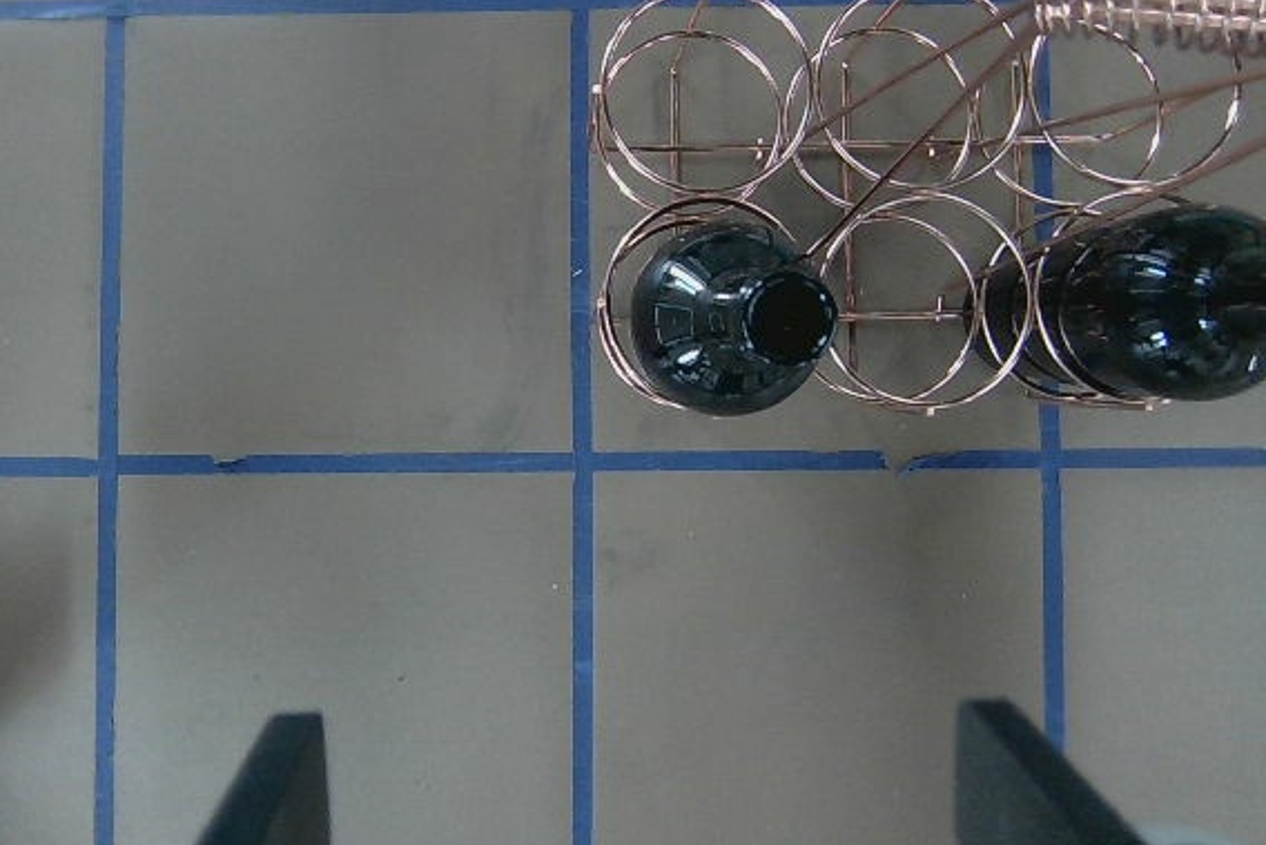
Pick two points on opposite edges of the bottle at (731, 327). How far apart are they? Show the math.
Physical span ≈ 7.0 cm
Edge pixels: (665, 244), (786, 395)
Span in the image = sqrt((786 - 665)^2 + (395 - 244)^2) = 193 px
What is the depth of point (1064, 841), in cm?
11.5
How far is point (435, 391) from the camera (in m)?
0.530
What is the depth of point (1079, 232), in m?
0.412
